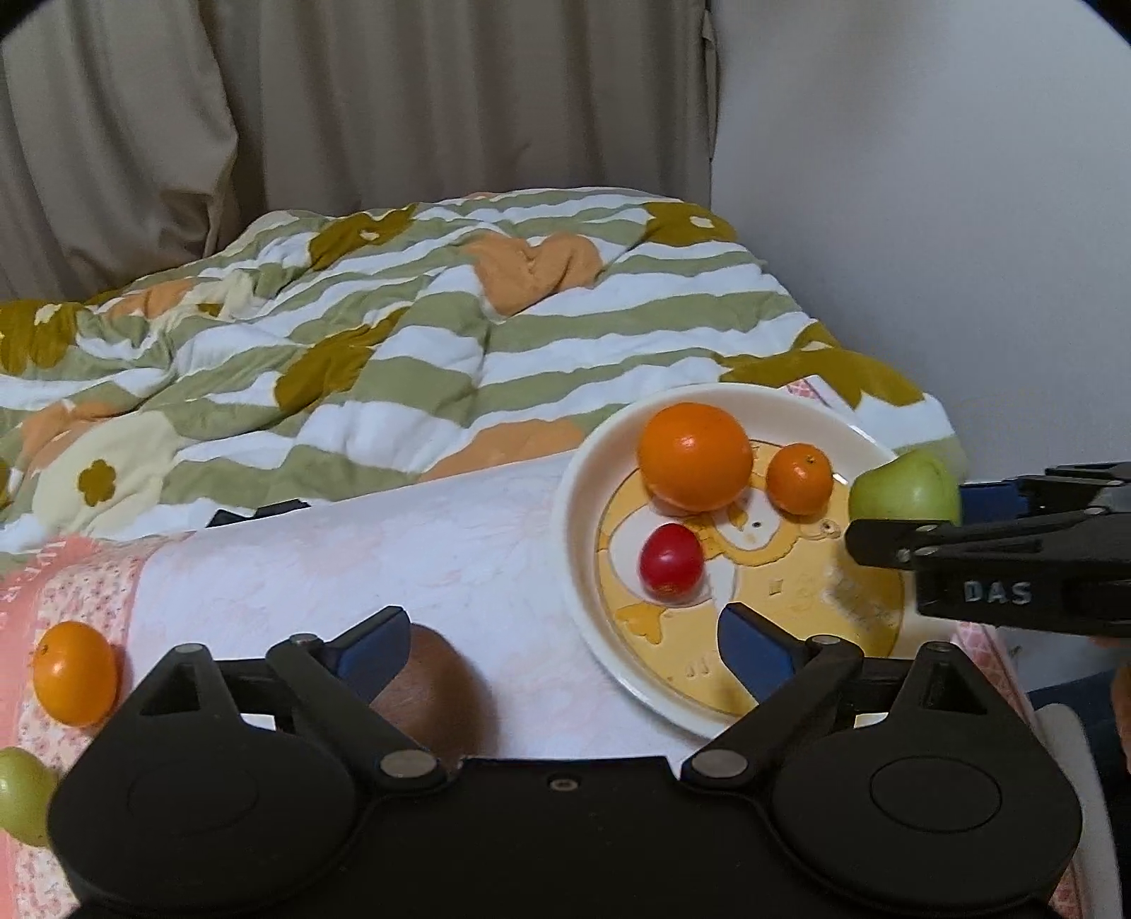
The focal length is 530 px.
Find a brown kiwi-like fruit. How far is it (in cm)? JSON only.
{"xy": [437, 700], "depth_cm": 17.9}
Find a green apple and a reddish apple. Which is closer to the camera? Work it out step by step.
Green apple: pixel (912, 486), depth: about 17.6 cm
Reddish apple: pixel (673, 553), depth: about 22.4 cm
Depths: 17.6 < 22.4
Closer to the camera: green apple
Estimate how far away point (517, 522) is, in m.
0.27
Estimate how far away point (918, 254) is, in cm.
60.5
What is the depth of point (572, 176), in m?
1.19
